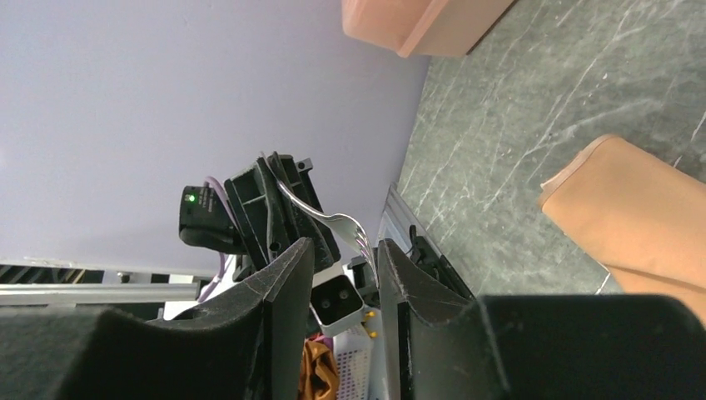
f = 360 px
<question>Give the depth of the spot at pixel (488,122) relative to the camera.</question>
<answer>52.8 cm</answer>
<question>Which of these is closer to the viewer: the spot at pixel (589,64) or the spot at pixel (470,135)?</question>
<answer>The spot at pixel (589,64)</answer>
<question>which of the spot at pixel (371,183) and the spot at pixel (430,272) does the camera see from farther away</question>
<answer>The spot at pixel (371,183)</answer>
